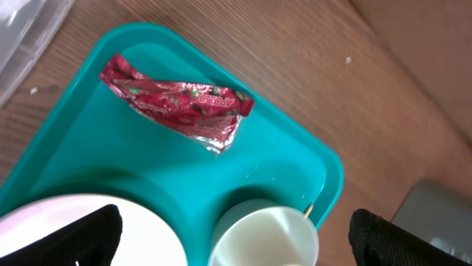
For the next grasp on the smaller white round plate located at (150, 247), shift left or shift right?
Left.
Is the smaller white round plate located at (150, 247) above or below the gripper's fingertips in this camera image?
Below.
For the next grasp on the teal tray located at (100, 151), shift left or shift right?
Left.
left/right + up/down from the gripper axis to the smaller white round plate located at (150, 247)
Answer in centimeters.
Left 8.6 cm and down 13.4 cm.
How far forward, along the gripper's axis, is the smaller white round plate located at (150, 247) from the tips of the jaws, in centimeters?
9.3 cm.
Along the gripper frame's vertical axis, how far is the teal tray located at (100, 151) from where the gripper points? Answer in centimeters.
Down 4.0 cm.
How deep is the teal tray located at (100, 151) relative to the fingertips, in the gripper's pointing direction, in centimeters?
12.1 cm.
